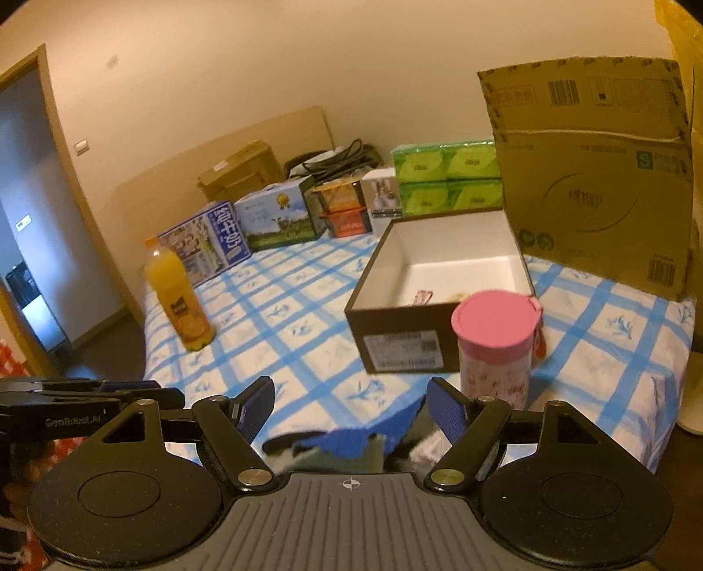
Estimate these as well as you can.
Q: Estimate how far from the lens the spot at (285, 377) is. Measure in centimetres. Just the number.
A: 53.7
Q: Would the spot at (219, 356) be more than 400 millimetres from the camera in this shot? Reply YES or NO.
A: YES
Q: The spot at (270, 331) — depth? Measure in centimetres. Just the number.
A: 67.5
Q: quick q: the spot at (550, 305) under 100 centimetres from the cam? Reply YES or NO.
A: YES
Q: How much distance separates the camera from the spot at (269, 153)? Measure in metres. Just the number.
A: 1.605
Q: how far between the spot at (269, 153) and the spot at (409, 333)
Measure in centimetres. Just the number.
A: 154.7
